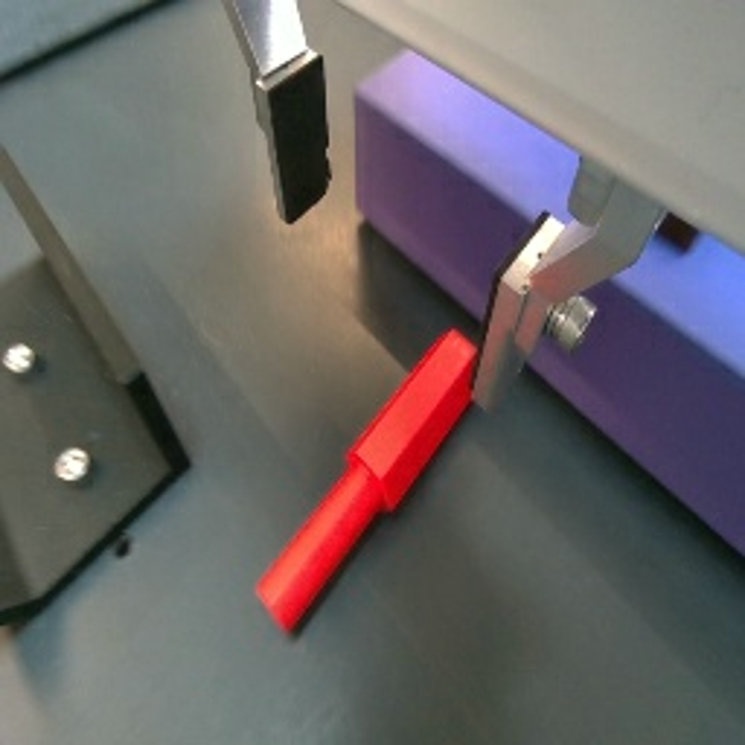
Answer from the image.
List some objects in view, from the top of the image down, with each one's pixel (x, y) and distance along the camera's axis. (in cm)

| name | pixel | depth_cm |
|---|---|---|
| purple rectangular block | [452, 178] | 17.2 |
| red plastic peg | [432, 400] | 16.1 |
| black metal bracket | [88, 443] | 17.0 |

